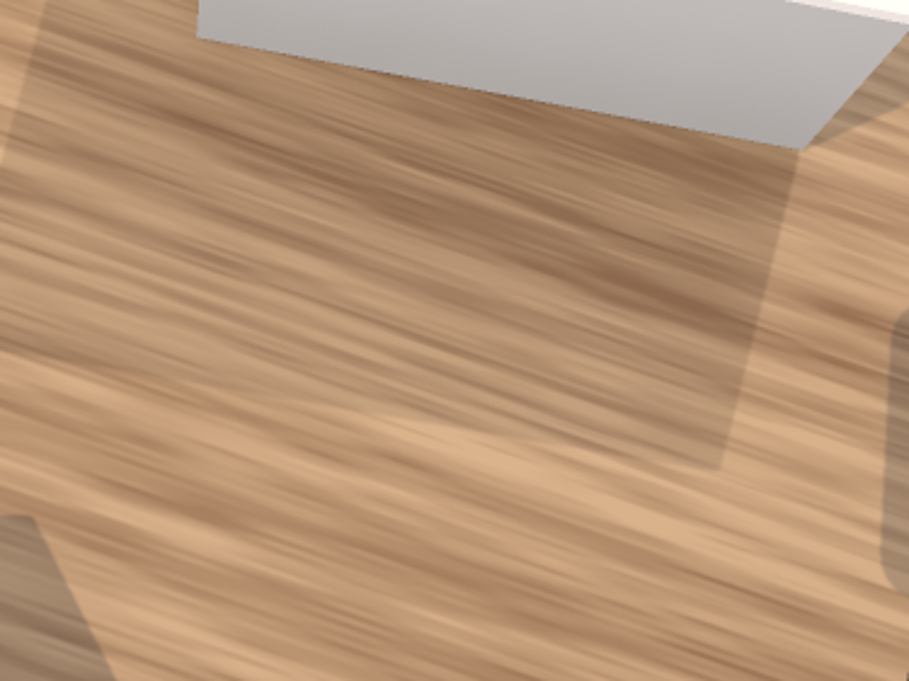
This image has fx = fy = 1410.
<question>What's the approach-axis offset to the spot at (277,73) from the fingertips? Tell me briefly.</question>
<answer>The spot at (277,73): 10.1 cm.</answer>
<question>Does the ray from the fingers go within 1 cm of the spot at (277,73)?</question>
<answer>No.</answer>
